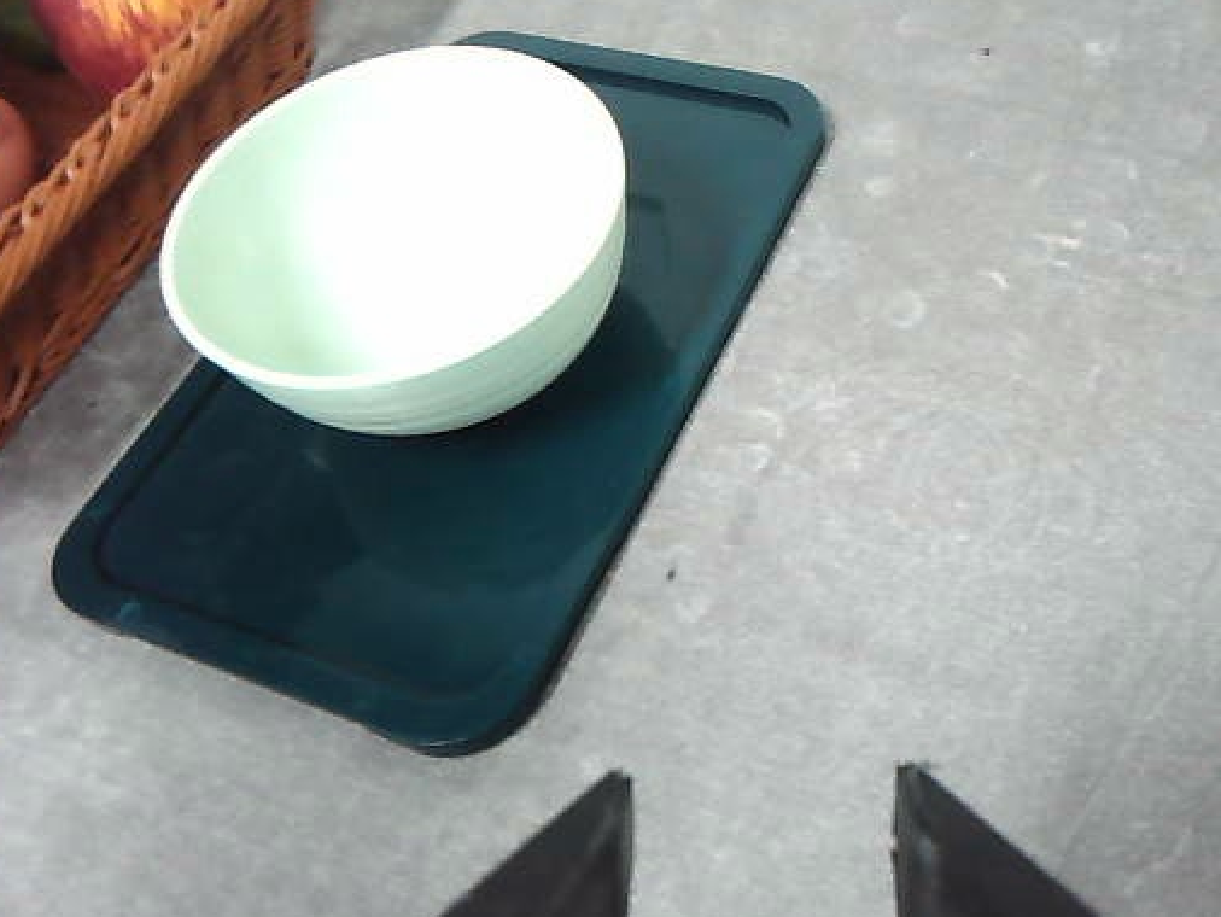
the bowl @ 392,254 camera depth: 0.358 meters
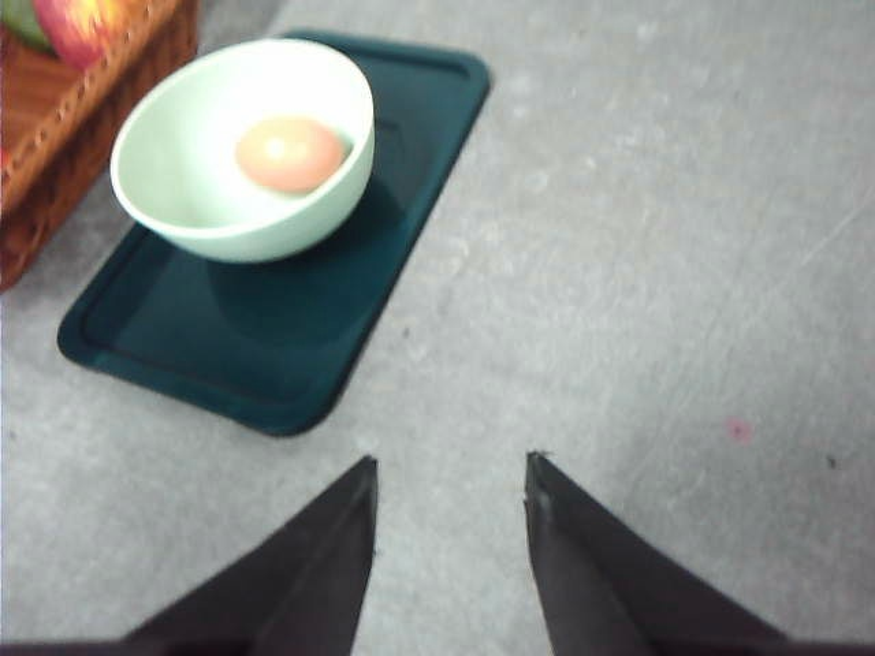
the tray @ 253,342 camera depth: 0.317 meters
